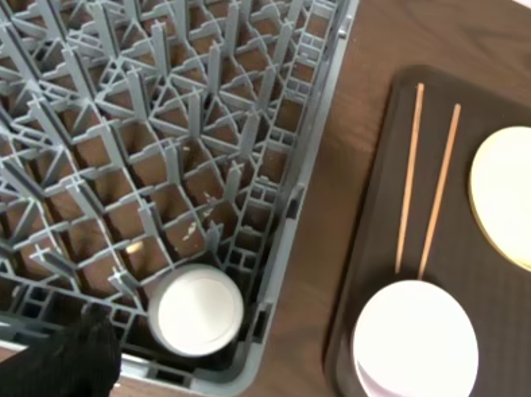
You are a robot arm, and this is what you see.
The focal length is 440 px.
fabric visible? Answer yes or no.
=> no
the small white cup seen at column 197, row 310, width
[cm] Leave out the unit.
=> 6.5
